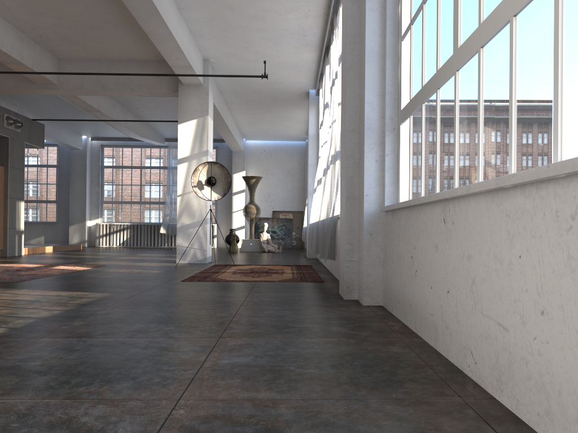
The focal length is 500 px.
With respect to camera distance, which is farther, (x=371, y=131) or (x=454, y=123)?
(x=371, y=131)

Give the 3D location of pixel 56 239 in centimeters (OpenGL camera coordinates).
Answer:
(-932, -44, -1833)

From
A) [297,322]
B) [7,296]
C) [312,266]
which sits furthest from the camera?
[312,266]

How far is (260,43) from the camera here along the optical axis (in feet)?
29.1

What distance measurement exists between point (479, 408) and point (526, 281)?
20.4 inches

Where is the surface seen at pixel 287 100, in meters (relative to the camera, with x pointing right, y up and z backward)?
(-0.59, 3.23, -12.68)

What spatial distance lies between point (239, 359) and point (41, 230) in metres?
18.4

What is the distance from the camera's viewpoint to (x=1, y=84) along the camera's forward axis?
9723mm

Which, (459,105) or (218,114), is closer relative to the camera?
(459,105)

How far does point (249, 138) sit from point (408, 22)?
14.4 metres

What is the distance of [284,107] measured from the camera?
529 inches

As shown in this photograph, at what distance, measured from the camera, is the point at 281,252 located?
14536 mm

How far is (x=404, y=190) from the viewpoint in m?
4.09

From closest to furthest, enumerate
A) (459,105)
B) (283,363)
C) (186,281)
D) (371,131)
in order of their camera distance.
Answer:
(283,363) → (459,105) → (371,131) → (186,281)

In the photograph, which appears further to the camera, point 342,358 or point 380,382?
point 342,358

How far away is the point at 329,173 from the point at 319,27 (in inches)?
115

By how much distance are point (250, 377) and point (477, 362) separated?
996mm

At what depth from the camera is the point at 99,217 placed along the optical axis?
60.3 ft

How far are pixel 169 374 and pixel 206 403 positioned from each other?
0.44 metres

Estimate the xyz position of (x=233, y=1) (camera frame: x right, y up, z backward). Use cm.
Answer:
(-112, 328, -724)

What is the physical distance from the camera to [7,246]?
11.3 metres

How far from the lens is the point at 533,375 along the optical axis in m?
1.67

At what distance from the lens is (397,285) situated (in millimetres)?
3809
